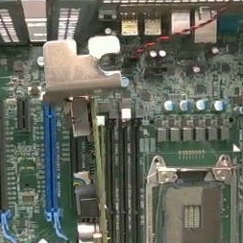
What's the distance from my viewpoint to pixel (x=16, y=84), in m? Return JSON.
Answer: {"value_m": 0.297}
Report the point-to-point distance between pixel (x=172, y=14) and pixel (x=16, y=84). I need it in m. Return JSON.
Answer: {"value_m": 0.129}
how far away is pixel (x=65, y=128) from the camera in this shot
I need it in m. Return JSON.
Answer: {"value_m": 0.301}
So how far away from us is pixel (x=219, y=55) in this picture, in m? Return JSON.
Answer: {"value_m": 0.326}
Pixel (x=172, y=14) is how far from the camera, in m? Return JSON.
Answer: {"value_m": 0.290}
